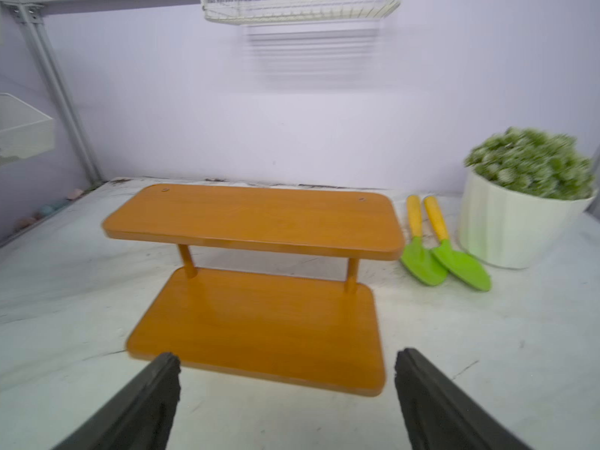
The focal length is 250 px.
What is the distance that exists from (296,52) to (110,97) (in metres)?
0.475

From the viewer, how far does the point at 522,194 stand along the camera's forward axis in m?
0.335

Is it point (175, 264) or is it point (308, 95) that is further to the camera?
point (308, 95)

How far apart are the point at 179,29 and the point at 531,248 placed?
27.96 inches

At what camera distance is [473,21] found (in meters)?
0.441

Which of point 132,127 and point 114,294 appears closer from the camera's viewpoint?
point 114,294

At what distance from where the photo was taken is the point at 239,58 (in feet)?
1.679

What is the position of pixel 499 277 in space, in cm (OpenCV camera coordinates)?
(30.2, 7.4, 40.4)

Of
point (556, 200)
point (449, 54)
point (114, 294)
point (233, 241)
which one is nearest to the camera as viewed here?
point (233, 241)

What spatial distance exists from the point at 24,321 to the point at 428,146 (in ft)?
2.424

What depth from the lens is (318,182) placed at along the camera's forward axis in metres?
0.622

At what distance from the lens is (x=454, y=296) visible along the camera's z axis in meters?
0.373

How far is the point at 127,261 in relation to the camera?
428 mm

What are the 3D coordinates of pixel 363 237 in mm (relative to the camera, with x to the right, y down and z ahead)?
(57, 10, 234)

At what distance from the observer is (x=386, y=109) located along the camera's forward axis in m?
0.523

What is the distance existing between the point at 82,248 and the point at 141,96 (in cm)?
35.7

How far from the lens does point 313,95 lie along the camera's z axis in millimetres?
527
